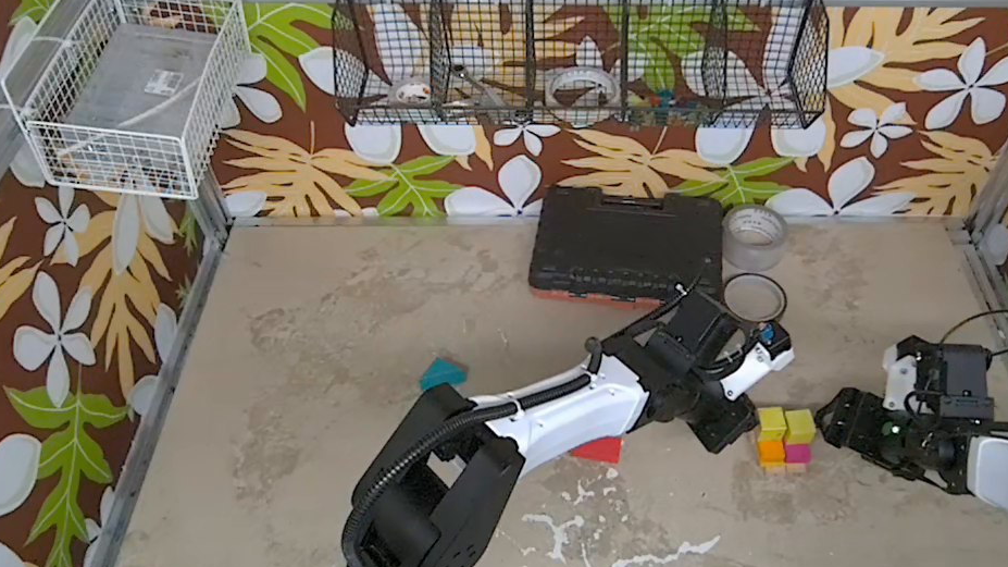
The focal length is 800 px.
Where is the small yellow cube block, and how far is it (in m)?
(800, 430), 0.928 m
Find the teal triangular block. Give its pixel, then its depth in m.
(439, 371), 1.036 m
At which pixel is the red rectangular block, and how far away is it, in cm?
(608, 450), 98.6 cm
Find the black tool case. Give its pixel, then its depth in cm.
(594, 245), 114.9 cm
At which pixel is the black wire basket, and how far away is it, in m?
(468, 35), 0.991 m
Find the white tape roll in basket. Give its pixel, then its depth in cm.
(577, 84), 100.0 cm
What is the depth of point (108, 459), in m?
0.975
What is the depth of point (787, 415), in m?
0.929
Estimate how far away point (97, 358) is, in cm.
95.5
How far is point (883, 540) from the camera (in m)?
0.914
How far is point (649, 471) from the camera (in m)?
0.965
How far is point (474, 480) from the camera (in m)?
0.553
